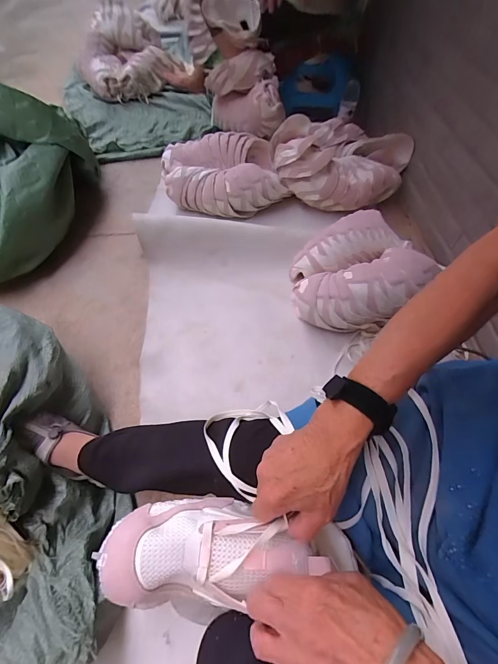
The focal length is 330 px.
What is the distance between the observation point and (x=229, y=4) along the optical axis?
1.123 m

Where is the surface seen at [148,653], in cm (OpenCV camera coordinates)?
(-16.1, 51.3, 53.2)

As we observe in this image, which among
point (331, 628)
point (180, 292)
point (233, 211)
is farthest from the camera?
point (233, 211)

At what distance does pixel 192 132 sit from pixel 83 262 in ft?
2.473

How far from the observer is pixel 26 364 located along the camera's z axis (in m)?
0.617

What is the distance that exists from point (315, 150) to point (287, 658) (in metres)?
1.172

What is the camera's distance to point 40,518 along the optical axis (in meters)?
0.567

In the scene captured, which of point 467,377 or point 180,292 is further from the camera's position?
point 180,292

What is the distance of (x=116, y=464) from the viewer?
536mm

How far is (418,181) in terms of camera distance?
1166mm

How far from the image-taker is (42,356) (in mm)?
656

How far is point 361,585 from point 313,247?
74.1cm

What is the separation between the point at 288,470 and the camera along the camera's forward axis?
0.294 meters

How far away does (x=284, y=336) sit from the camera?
0.860m

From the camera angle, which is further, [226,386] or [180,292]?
[180,292]

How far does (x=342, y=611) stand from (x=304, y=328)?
0.663 m

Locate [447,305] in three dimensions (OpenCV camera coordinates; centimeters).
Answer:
(16.2, -2.1, 27.2)

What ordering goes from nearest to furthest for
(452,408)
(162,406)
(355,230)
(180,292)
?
(452,408) → (162,406) → (355,230) → (180,292)

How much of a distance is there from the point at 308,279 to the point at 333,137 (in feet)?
2.166

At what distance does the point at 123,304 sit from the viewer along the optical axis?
0.965 metres

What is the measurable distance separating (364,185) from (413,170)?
263mm

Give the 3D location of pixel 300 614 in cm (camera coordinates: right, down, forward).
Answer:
(3.8, 21.1, 24.9)
